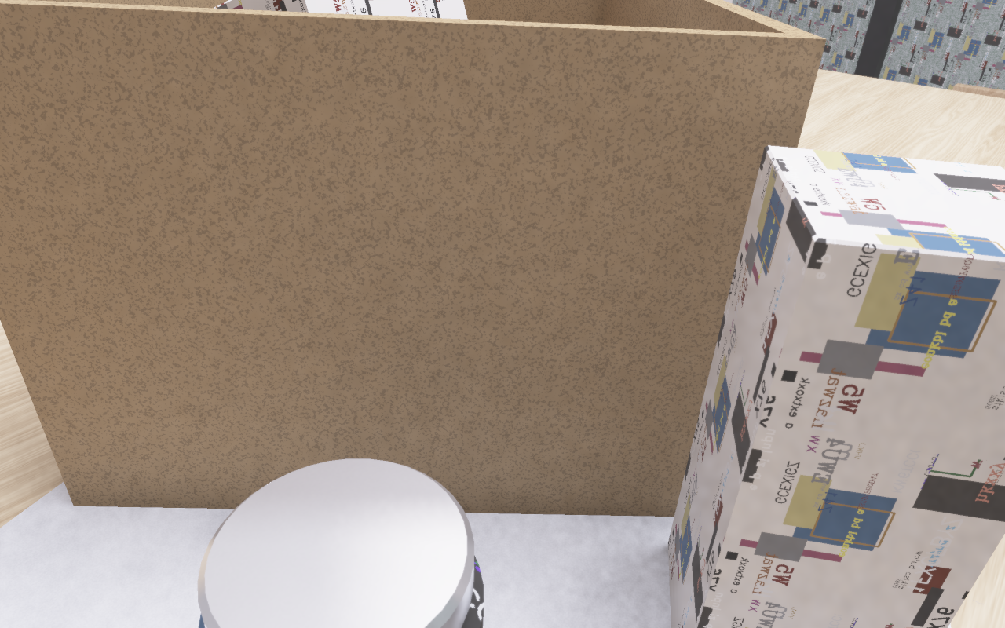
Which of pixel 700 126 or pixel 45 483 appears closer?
pixel 700 126

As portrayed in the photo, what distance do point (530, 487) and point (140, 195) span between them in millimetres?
205

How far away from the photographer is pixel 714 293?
0.27 meters

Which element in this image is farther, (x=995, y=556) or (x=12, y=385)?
(x=12, y=385)

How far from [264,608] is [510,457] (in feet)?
0.53

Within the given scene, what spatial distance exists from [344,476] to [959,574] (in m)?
0.18

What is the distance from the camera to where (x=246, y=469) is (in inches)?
12.24

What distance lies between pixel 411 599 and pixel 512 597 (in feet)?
0.45

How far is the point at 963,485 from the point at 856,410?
0.04 m

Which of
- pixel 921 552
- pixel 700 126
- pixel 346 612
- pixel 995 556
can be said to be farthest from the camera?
pixel 995 556

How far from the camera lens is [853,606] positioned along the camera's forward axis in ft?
0.69

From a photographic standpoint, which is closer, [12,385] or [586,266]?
[586,266]

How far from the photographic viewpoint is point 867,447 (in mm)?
181

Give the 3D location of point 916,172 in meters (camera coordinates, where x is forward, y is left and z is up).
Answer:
(0.201, -0.123, 0.042)

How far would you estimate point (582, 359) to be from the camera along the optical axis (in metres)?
0.28

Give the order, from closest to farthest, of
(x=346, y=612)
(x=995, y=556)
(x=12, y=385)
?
(x=346, y=612)
(x=995, y=556)
(x=12, y=385)

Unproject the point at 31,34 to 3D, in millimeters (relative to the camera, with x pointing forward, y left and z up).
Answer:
(215, 150, 89)

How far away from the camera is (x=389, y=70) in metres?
0.22

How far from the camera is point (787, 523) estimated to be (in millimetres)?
198

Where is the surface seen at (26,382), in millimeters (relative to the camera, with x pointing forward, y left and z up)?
(284, 200, -29)

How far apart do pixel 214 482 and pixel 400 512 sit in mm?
168

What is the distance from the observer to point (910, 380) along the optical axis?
168 millimetres

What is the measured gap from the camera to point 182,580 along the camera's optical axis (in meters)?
0.29
